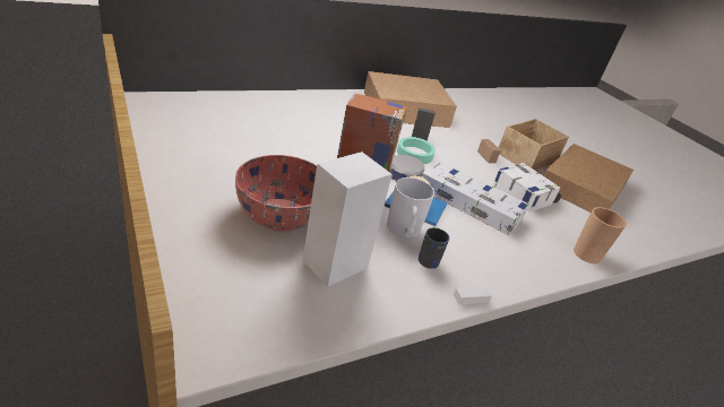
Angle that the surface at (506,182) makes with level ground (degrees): 89
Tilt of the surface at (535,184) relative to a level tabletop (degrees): 0
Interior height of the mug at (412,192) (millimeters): 91
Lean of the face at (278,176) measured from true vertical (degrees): 25
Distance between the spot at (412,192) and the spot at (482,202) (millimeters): 165
